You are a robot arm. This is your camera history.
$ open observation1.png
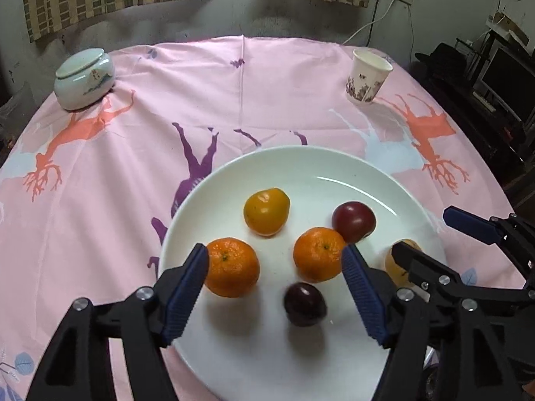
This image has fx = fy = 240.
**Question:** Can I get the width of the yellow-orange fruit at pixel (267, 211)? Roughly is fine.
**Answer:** 4 cm

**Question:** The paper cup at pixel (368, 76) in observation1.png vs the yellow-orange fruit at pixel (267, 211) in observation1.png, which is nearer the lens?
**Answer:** The yellow-orange fruit

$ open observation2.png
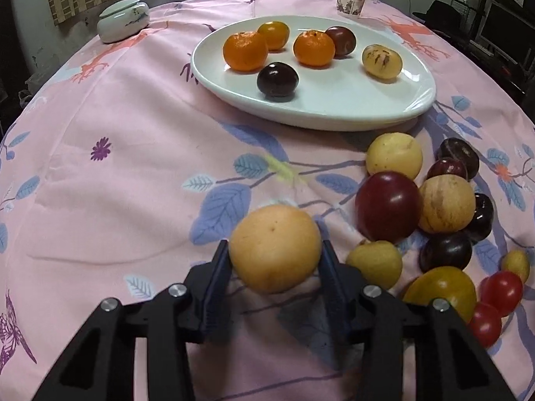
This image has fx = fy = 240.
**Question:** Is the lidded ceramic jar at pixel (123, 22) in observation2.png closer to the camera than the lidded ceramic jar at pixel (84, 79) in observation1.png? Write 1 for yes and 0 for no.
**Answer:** 0

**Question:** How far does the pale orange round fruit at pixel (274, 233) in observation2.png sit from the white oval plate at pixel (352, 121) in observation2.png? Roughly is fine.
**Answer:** 9 cm

